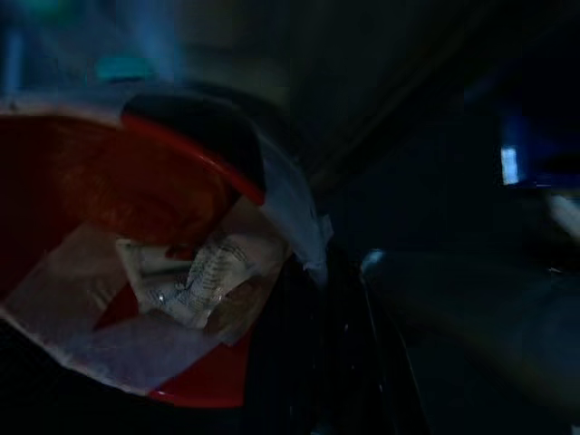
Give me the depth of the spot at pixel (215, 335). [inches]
~5.8 in
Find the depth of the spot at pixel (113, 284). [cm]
~15.1 cm
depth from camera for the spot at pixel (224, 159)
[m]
~0.068 m
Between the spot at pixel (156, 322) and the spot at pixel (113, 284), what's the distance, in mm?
~24 mm
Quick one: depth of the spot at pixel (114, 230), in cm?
~14.3 cm
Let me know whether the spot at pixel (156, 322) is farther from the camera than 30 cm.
No
